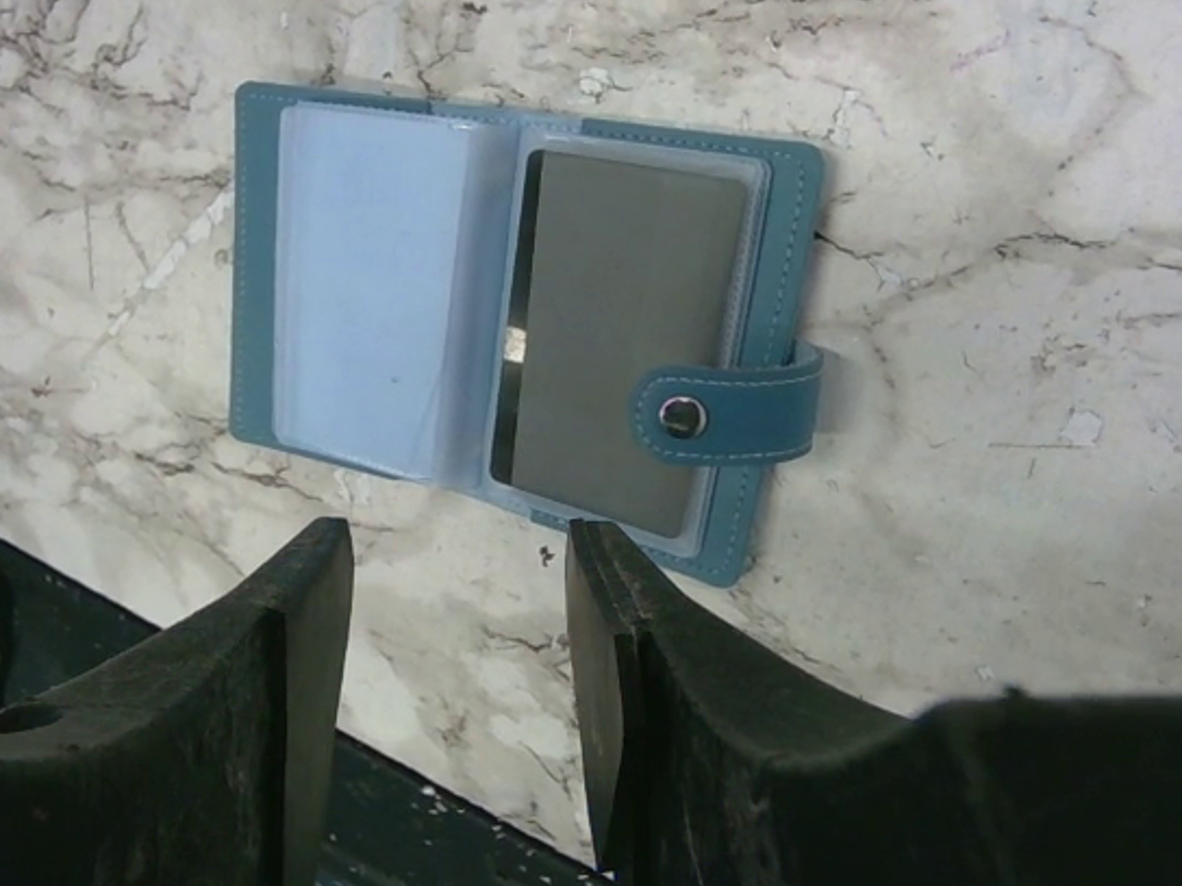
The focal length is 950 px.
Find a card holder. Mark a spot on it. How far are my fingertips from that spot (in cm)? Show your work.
Where the fingertips would meet: pixel (461, 537), depth ≈ 14.9 cm
Card holder: pixel (520, 272), depth ≈ 23.1 cm
Forward = object depth − fingertip depth = 23.1 − 14.9 = 8.2 cm
Right of the fingertips ≈ 1.1 cm
Down from the fingertips ≈ -5.5 cm
Total distance = √(forward² + right² + down²) = √(8.2² + 1.1² + (-5.5)²) = 9.9 cm
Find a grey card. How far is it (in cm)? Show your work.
Position in the image: (629, 239)
Edge pixels: (508, 325), (718, 361)
Size in pixels = √((718 − 508)² + (361 − 325)²) = 213 px
Physical size ≈ 5.3 cm
Distance = focal length × physical size ÷ size in pixels = 950 × 5.3 ÷ 213 = 23.6 cm
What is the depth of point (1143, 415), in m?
0.182
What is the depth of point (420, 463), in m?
0.256
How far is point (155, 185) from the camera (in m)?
0.305
